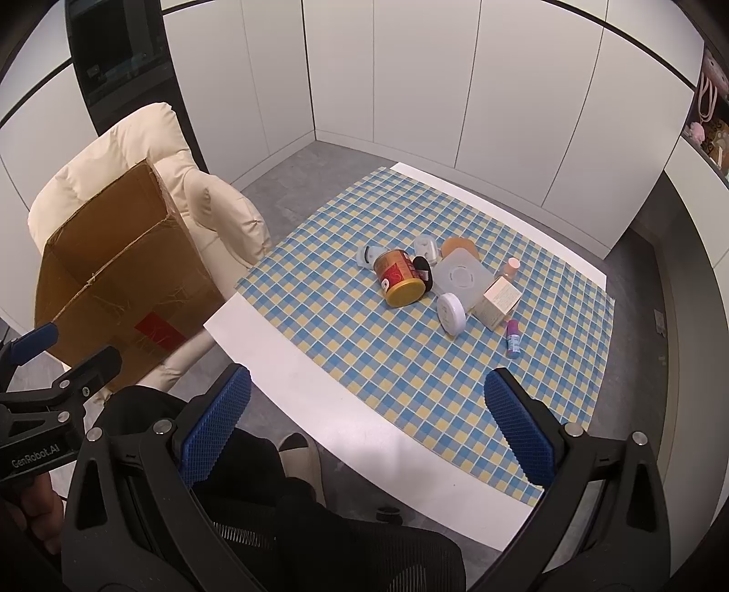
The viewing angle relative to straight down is 32 degrees.
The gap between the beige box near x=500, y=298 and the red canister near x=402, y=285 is 75 millimetres.
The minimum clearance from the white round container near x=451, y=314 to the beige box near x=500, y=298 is 36 millimetres.
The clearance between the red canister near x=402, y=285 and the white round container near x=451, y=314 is 24 millimetres.
